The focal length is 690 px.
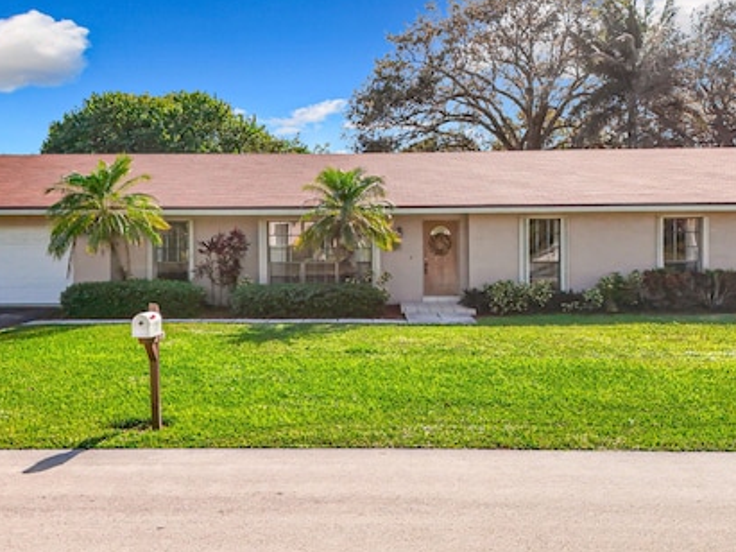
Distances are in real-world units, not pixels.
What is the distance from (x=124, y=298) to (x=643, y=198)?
37.4 ft

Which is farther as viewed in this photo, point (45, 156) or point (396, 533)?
point (45, 156)

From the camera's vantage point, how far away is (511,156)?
19586mm

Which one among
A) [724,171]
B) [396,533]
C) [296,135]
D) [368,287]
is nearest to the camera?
[396,533]

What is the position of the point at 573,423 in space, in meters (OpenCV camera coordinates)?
(1.90, 1.36, 6.35)

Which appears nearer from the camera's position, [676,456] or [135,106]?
[676,456]

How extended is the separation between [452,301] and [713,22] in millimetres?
24126

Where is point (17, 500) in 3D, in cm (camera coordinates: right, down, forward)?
(-235, 150, 451)

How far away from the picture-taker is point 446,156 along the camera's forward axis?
65.7ft

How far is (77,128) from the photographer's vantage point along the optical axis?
3302 cm

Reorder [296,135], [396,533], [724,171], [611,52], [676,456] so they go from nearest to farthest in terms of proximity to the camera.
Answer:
[396,533] < [676,456] < [724,171] < [611,52] < [296,135]

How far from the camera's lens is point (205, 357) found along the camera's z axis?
9.53m

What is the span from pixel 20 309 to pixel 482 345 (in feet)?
36.5

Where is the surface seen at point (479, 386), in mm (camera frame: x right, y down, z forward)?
(1256, 1249, 7791)

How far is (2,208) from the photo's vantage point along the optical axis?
49.6 ft

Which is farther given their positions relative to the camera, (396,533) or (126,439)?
(126,439)

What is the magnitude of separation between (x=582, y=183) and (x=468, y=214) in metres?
3.15

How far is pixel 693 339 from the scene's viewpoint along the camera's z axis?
11016 millimetres

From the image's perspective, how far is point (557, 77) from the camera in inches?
1293

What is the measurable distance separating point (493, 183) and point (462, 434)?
1156 cm

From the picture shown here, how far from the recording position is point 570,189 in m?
16.2

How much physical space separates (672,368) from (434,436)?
165 inches

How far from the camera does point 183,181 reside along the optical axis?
17.1m
